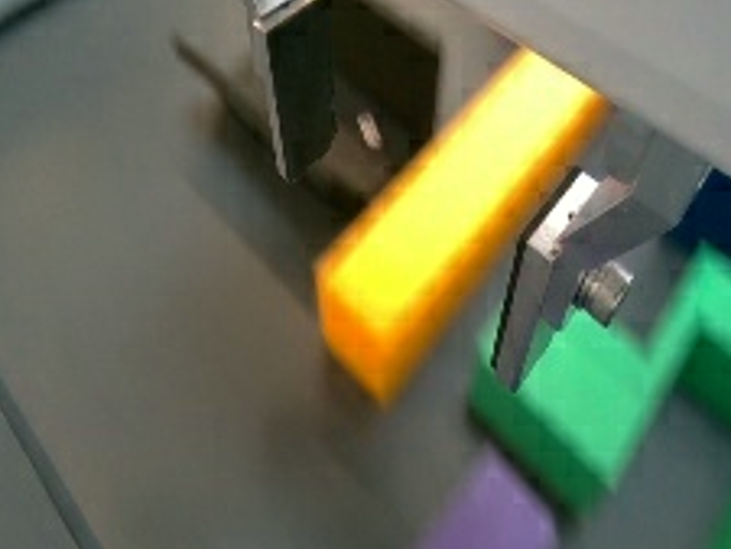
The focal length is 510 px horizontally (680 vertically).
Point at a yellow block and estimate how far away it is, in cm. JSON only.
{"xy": [394, 284], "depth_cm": 20.5}
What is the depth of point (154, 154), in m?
0.29
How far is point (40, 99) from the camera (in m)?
0.31
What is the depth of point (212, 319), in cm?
24.4
